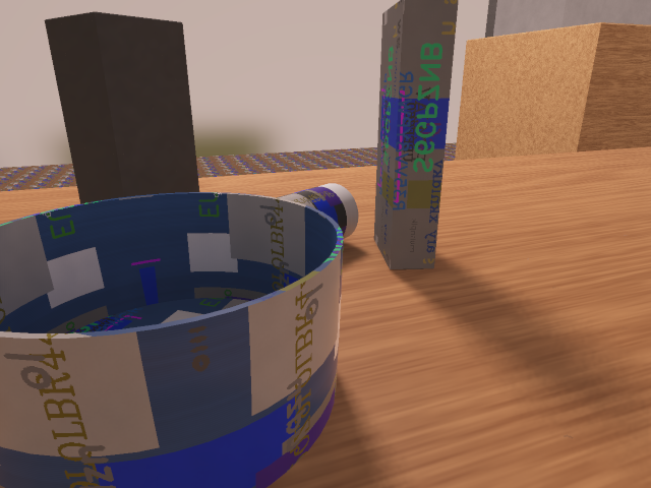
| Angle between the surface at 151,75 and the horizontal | 90 deg |
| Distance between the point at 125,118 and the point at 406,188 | 222 millimeters |
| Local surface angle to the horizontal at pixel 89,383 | 88 deg |
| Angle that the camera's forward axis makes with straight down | 70 deg |
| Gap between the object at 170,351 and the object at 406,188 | 91 millimeters |
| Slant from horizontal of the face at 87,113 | 90 deg |
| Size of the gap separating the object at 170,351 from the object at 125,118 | 142 millimeters |
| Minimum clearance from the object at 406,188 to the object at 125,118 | 170 millimeters |
